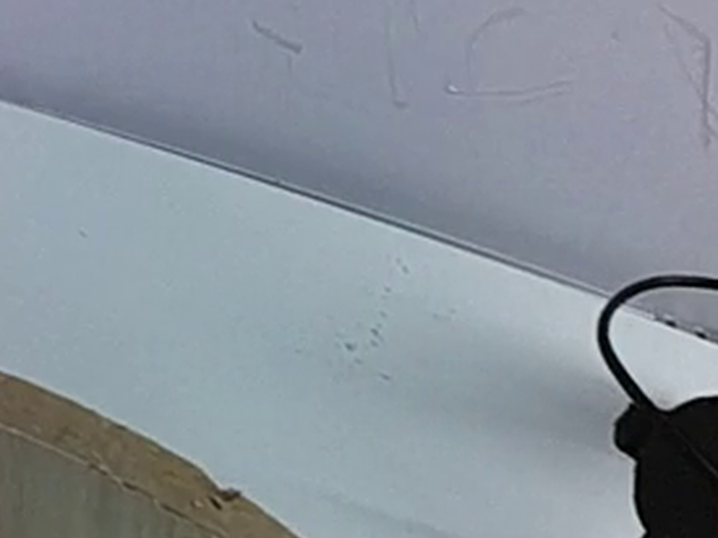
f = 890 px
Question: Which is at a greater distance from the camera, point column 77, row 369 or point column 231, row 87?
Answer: Point column 231, row 87

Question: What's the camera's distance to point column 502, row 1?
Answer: Approximately 639 millimetres

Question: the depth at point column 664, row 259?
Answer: Approximately 723 millimetres

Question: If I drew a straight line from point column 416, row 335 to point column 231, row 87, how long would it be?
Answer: Approximately 272 millimetres

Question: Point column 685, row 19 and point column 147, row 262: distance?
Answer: Approximately 429 millimetres

